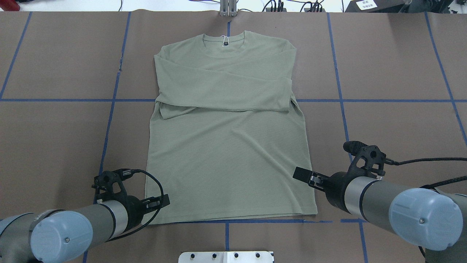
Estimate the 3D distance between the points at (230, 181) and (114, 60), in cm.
62.5
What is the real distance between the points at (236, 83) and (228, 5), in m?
0.32
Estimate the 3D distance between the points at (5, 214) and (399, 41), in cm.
146.2
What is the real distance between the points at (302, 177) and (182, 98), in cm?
50.9
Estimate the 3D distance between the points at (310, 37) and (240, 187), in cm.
64.4
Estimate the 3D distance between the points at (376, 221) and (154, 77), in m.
0.81
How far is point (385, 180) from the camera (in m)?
0.80
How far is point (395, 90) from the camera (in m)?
0.93
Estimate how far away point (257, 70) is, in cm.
93.9
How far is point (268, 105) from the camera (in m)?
0.88
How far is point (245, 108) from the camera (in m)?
0.88
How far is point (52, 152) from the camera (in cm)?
82.6
